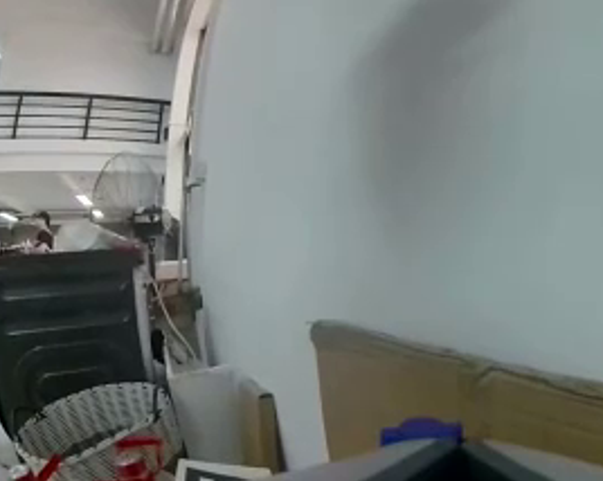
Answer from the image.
I want to know how far the spot at column 559, row 243 is from the spot at column 311, row 77.
[1] 52.8 cm
[2] 86.7 cm
[1]
Measure the spot at column 514, row 187 to the spot at column 579, row 196, straight line.
[1] 2.8 cm
[2] 5.8 cm
[2]
How far away from the viewer does the spot at column 210, row 122 sit?
[1] 259.8 cm
[2] 99.4 cm
[3] 160.7 cm
[3]
The spot at column 579, row 196 is how far from the camera?
[1] 34.9 cm
[2] 67.2 cm
[3] 129.2 cm
[4] 18.1 cm
[4]
Say the depth of the spot at column 271, row 194.
[1] 53.6 cm
[2] 76.6 cm
[3] 37.5 cm
[2]
Please determine whether the spot at column 264, row 14 is closer to the camera than the spot at column 514, row 187.
[1] No
[2] Yes
[1]
Which is the far one, the spot at column 311, row 77 or the spot at column 559, row 243?
[1] the spot at column 559, row 243
[2] the spot at column 311, row 77
[2]
need distance the spot at column 264, row 14 to the spot at column 271, row 194
[1] 111.8 cm
[2] 405.7 cm
[3] 212.9 cm
[4] 58.7 cm
[4]
